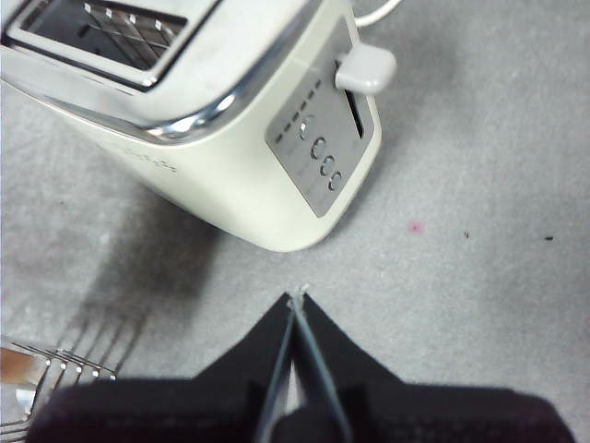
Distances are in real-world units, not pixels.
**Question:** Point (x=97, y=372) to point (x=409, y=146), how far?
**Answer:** 332 mm.

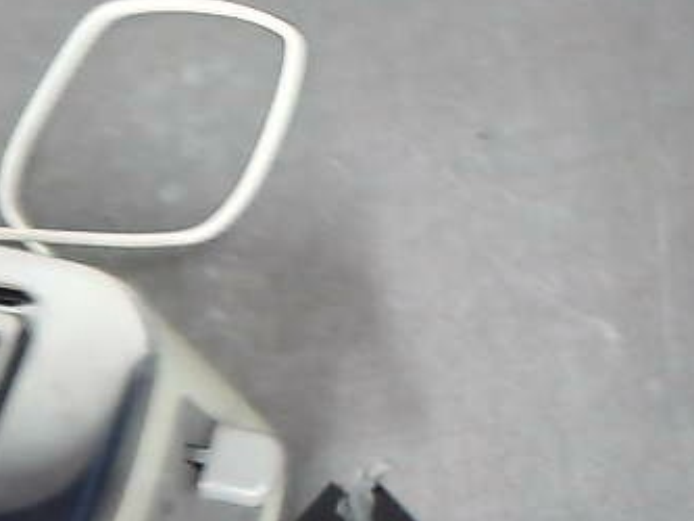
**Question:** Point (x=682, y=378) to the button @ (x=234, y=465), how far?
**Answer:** 235 mm.

